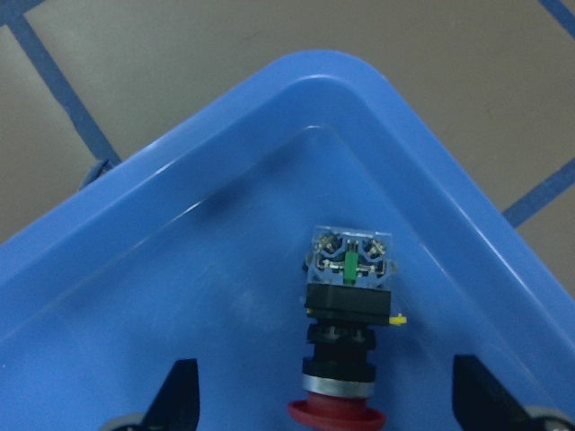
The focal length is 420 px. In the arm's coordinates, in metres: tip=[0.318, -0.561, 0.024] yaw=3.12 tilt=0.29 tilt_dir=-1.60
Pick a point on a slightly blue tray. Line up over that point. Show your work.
Slightly blue tray: pixel (171, 260)
Spot straight below the gripper: (322, 366)
Offset right in the picture ≈ -0.066 m
Offset up in the picture ≈ 0.043 m
Picture right, in the arm's axes = (cos(yaw), sin(yaw)) = (cos(3.12), sin(3.12)) = (-1.000, 0.022)
Picture up, in the arm's axes = (-sin(yaw), cos(yaw)) = (-0.022, -1.000)
Move = offset right × picture right + offset up × picture up = -0.066 × (-1.000, 0.022) + 0.043 × (-0.022, -1.000) = (0.065, -0.044) m
Goal = tip + move = (0.318, -0.561) + (0.065, -0.044) = (0.383, -0.605) m
Distance to move = √(0.065² + (-0.044)²) = 0.078 m
Already lined up (within 0.02 m)? 0.078 ≥ 0.02, so no
